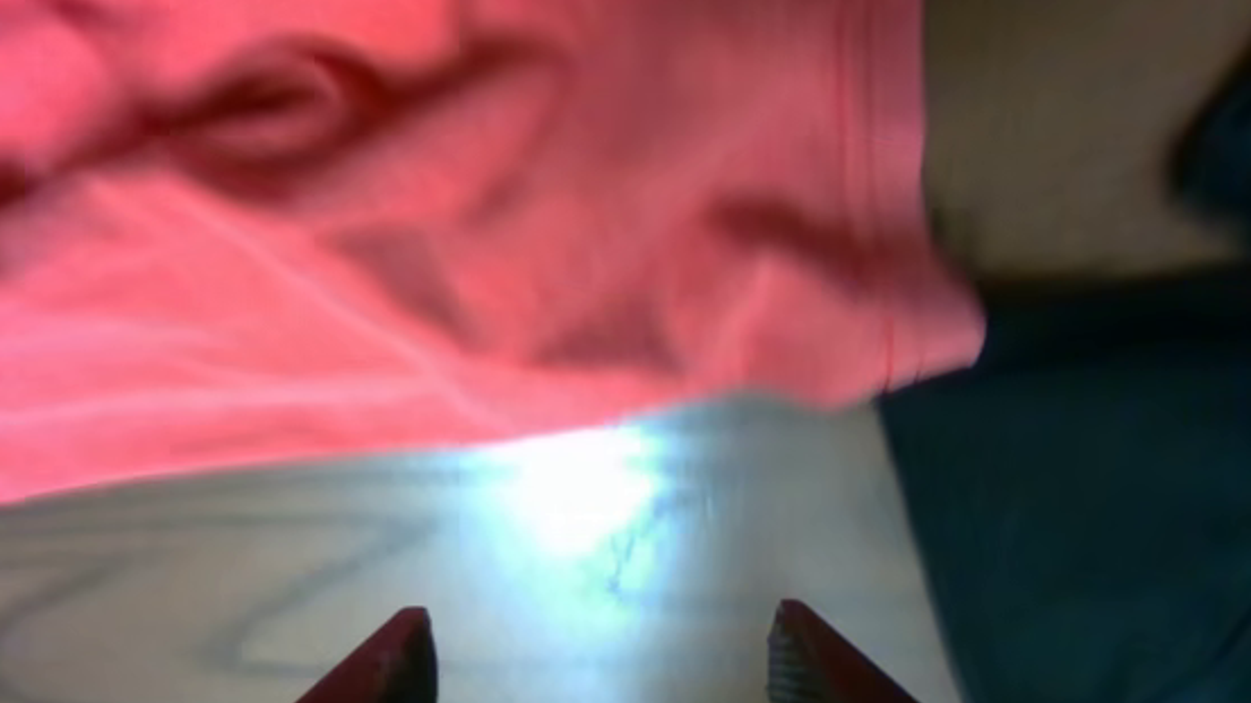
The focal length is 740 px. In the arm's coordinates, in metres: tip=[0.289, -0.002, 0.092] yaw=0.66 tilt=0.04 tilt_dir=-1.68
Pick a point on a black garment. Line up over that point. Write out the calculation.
Black garment: at (1114, 457)
Spot straight below the gripper: (610, 348)
Offset right in the picture ≈ 0.133 m
Offset up in the picture ≈ -0.025 m
Picture right, in the arm's axes = (cos(yaw), sin(yaw)) = (cos(0.66), sin(0.66)) = (0.790, 0.613)
Picture up, in the arm's axes = (-sin(yaw), cos(yaw)) = (-0.613, 0.790)
Move = offset right × picture right + offset up × picture up = 0.133 × (0.790, 0.613) + (-0.025) × (-0.613, 0.790) = (0.120, 0.062) m
Goal = tip + move = (0.289, -0.002) + (0.120, 0.062) = (0.409, 0.060) m
Length of the move = √(0.120² + 0.062²) = 0.135 m
Lined up to begin with (within 0.02 m)? 0.135 ≥ 0.02, so no
